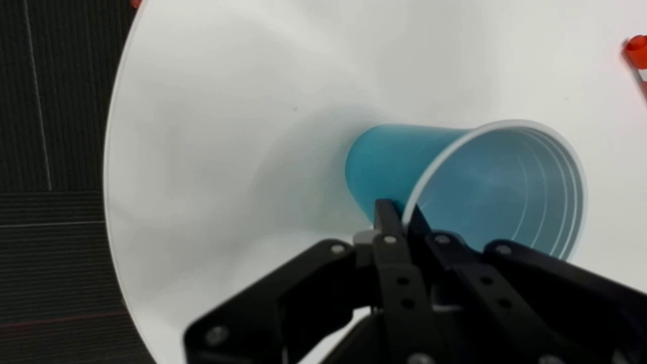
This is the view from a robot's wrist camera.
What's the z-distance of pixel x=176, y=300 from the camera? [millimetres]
276
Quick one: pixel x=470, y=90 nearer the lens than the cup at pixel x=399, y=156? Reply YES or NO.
NO
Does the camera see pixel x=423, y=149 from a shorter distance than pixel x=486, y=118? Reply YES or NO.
YES
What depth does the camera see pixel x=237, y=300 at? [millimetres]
97
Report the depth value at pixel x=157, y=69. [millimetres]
232
